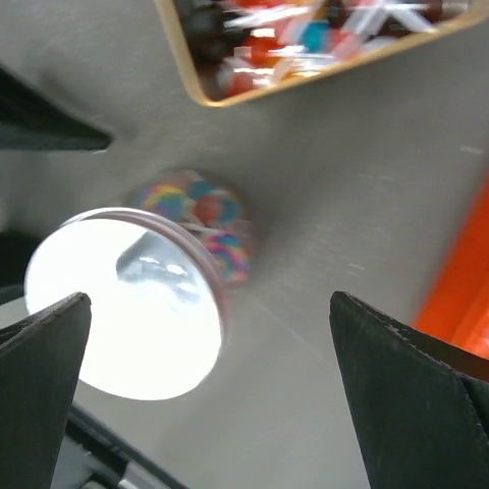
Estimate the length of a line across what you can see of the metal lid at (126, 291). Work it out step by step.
Actual span ≈ 8.2 cm
Endpoints: (71, 219), (197, 385)
Span in pixels = √((197 − 71)² + (385 − 219)²) = 208 px
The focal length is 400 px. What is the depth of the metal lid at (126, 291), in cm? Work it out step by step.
Distance from the camera = focal length × actual span ÷ span in pixels = 400 × 8.2 ÷ 208 = 15.8 cm
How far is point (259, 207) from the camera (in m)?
0.24
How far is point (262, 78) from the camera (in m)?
0.20
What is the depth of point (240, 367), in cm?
28.2
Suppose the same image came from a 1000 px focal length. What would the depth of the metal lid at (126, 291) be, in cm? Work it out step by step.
Distance from the camera = focal length × actual span ÷ span in pixels = 1000 × 8.2 ÷ 208 = 39.4 cm
